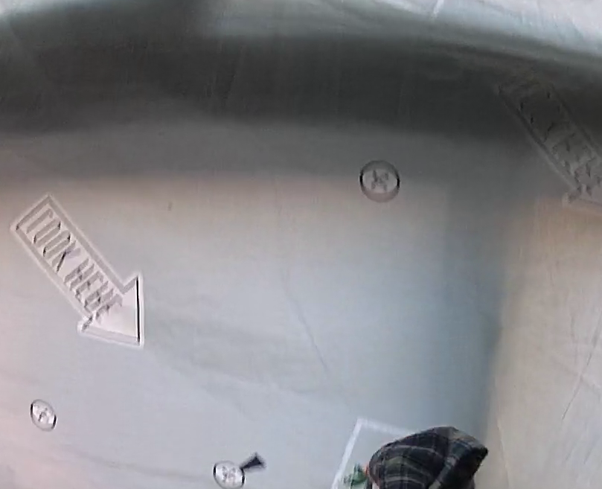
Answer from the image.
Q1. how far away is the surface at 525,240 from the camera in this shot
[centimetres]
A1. 41.4 cm

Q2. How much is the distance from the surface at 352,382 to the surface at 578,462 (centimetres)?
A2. 22.6 cm

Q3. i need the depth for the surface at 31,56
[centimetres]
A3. 43.7 cm

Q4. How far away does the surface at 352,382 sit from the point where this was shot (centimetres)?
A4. 43.8 cm

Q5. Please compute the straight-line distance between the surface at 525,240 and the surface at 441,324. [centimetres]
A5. 9.6 cm

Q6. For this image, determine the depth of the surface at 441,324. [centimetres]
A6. 42.8 cm

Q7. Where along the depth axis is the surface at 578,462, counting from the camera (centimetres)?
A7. 43.2 cm

